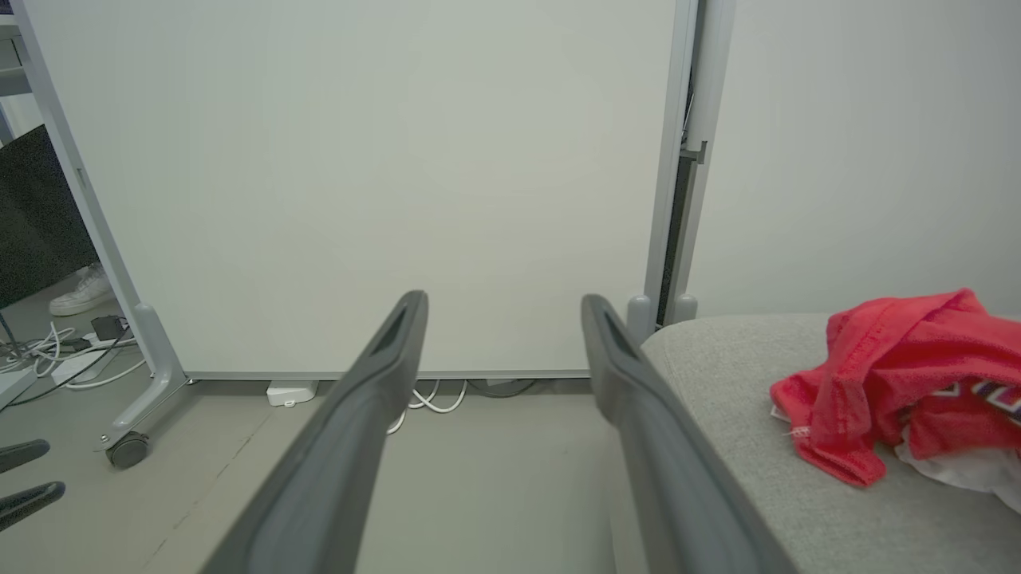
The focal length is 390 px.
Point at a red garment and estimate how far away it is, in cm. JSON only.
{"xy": [923, 345], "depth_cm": 19.5}
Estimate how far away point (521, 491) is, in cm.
62.7
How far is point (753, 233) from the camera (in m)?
0.632
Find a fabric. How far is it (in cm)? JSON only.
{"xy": [905, 527], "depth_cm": 19.2}
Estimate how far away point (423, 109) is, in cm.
57.3
